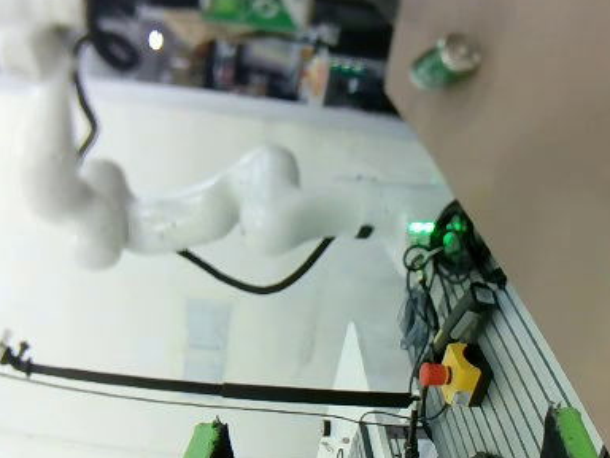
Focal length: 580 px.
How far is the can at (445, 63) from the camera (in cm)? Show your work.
Real size ≈ 5.4 cm
Endpoints: (434, 47), (457, 81)
Apparent size = √((457 − 434)² + (81 − 47)²) = 41 px
Distance = focal length × real size ÷ apparent size = 580 × 5.4 ÷ 41 = 76.4 cm
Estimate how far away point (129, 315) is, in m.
2.090
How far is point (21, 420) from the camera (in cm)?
226.3
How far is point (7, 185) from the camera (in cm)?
172.7
